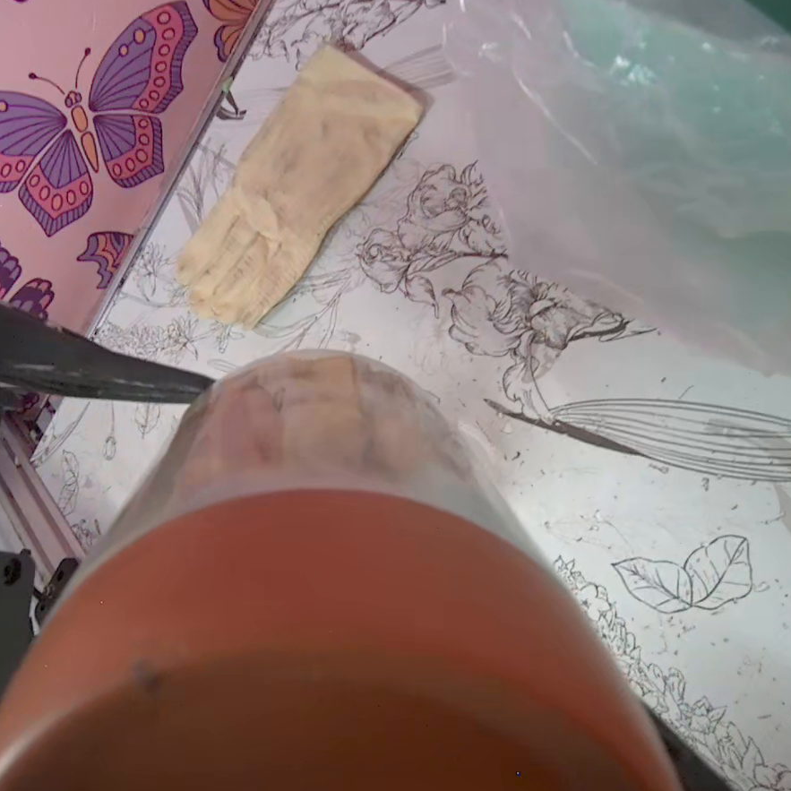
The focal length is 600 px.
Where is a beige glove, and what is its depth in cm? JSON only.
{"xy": [338, 128], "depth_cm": 51.0}
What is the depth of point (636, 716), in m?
0.065
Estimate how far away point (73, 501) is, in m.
0.617
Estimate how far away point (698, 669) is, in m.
0.317
